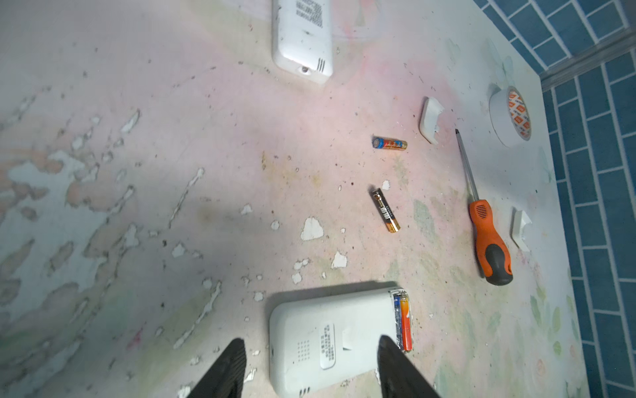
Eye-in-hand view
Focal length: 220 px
Depth of pixel (51, 46) from the viewer? [inches] 4.8 inches
Measure how much further back pixel (167, 94) is relative to pixel (49, 247). [inches] 1.4 inches
closest to cam between pixel (297, 190) and pixel (183, 222)? pixel (183, 222)
What's the distance to pixel (147, 115) from the camera position? [inches] 5.5 inches
Guess how far pixel (267, 267) is from the lens. [inches] 6.3 inches
Please determine how far apart pixel (183, 222) and pixel (297, 190) are. [inches] 3.3 inches
